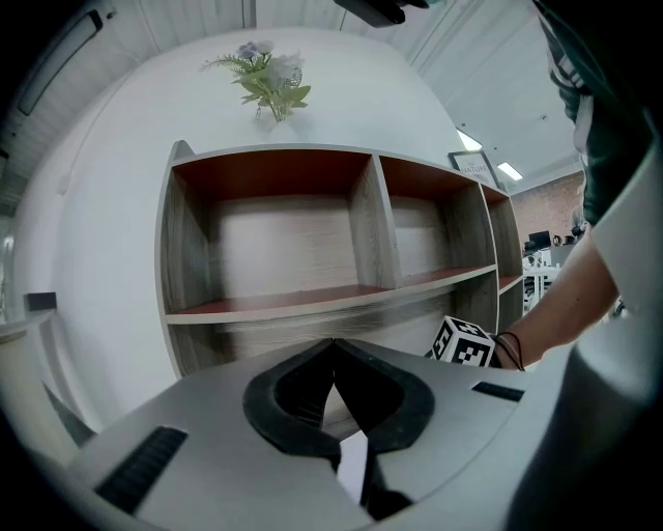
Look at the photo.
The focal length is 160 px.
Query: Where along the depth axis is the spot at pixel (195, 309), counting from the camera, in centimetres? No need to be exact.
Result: 17cm
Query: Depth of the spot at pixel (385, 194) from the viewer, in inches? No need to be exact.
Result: 8in
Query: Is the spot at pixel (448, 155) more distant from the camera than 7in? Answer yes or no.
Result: yes
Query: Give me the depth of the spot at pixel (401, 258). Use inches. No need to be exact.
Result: 14in
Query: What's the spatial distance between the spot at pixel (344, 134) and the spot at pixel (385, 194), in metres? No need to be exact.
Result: 0.30m
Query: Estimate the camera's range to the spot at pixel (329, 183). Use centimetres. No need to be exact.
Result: 28cm
